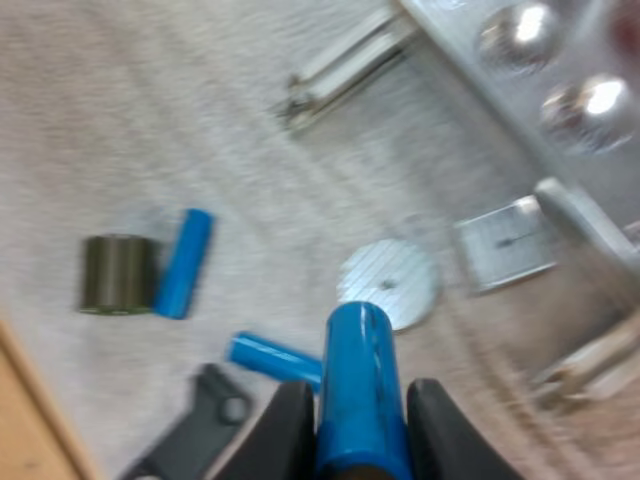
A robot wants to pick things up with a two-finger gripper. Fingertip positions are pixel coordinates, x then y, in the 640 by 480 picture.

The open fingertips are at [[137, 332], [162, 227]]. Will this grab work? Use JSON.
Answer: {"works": true}

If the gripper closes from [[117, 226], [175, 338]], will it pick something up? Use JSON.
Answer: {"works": true}

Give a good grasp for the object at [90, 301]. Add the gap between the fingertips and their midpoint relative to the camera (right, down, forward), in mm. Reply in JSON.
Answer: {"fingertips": [[114, 331], [190, 196]], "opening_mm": 90, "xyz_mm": [-102, 7, 359]}

